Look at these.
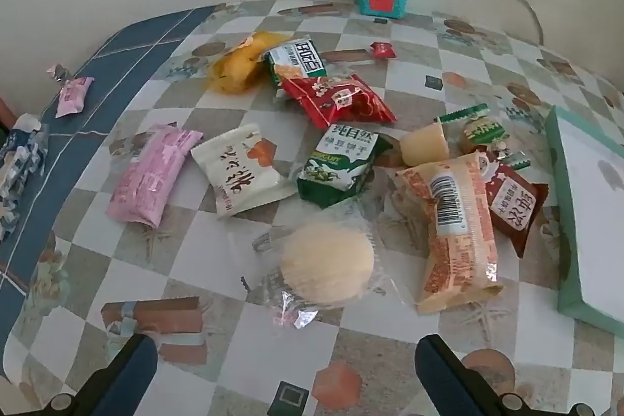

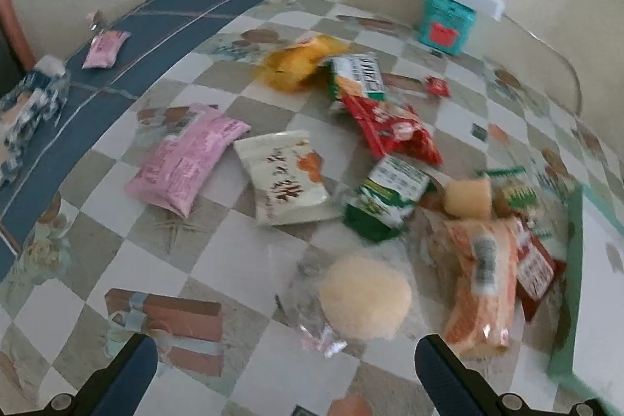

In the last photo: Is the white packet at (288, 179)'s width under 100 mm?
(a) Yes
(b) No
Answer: (a) Yes
